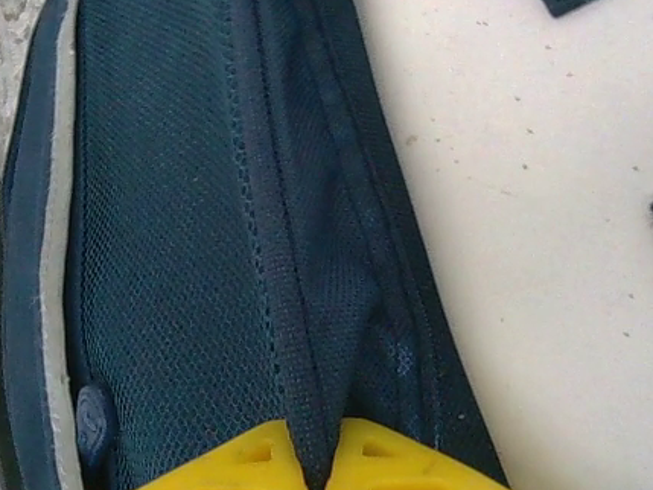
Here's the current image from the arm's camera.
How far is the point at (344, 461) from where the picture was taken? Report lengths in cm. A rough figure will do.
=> 8
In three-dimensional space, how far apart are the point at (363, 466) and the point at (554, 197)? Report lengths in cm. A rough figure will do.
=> 6
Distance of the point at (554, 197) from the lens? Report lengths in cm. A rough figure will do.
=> 10
